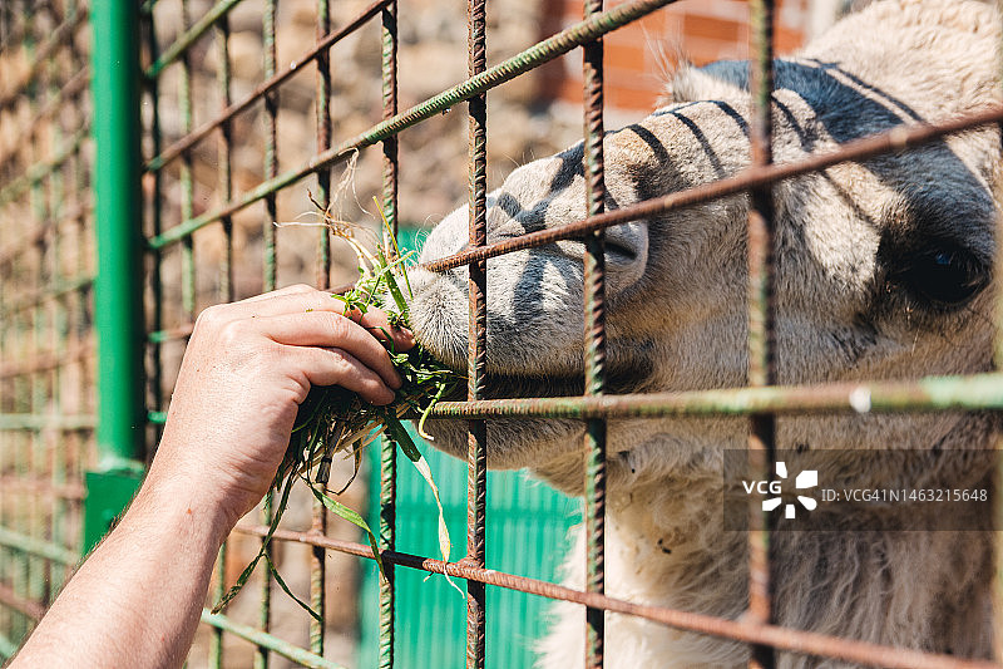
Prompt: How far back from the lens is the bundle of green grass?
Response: 79.7 centimeters

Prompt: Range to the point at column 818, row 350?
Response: 91.7 centimeters

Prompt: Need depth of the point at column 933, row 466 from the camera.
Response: 97.6 centimeters

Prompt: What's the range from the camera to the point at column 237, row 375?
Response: 75.2 centimeters

